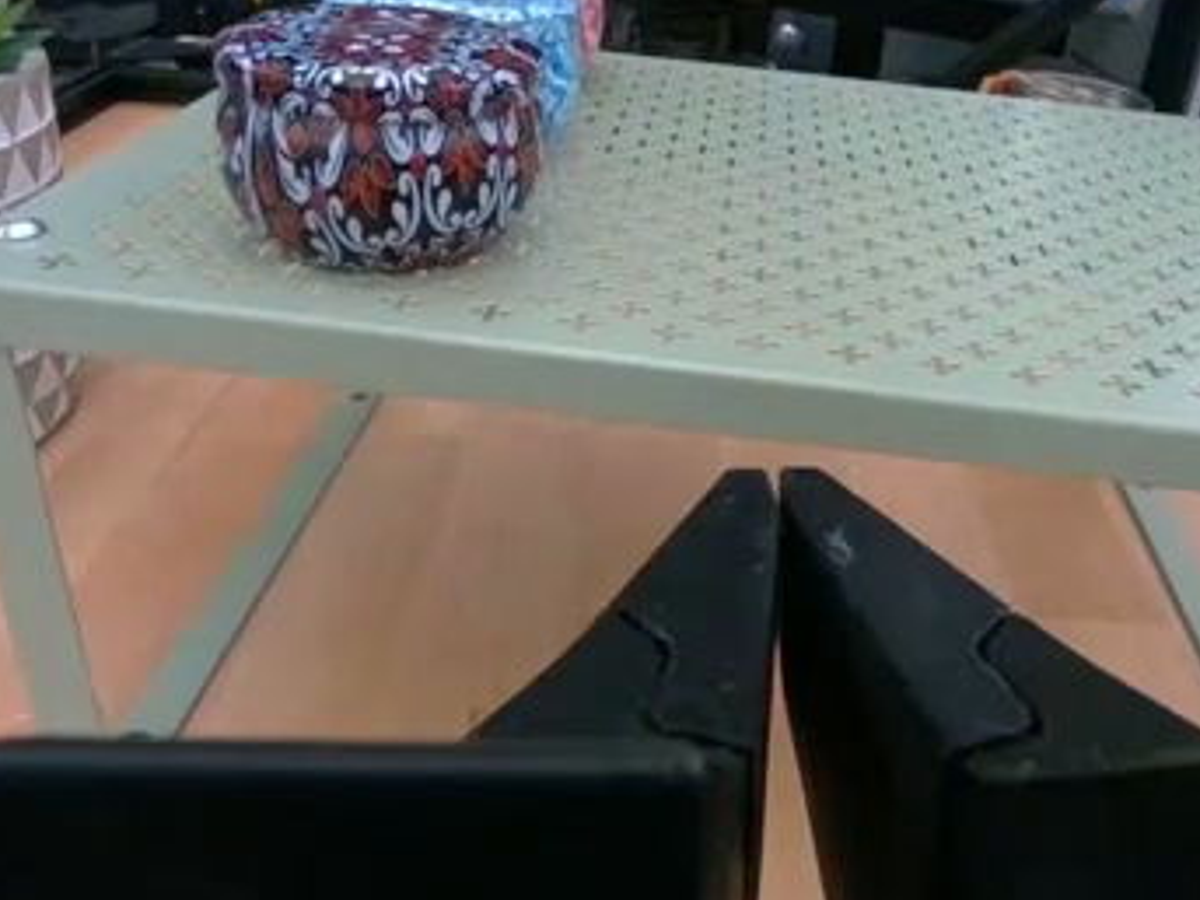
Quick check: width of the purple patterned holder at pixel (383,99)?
approximately 5.4 centimetres

